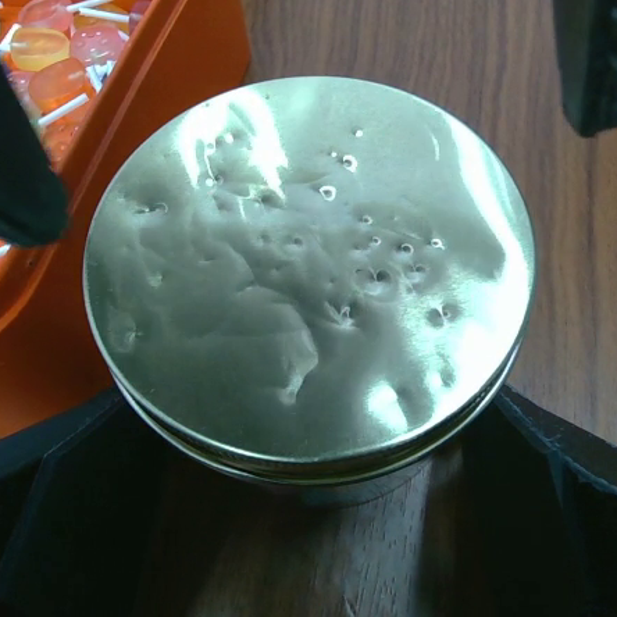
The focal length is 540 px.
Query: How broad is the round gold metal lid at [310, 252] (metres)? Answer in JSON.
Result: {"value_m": 0.079}
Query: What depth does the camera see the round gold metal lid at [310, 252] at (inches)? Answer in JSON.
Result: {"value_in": 3.8}
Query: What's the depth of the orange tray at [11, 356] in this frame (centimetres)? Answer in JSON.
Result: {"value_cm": 11.3}
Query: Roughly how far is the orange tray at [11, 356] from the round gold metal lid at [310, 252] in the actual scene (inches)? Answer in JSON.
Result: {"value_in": 2.7}
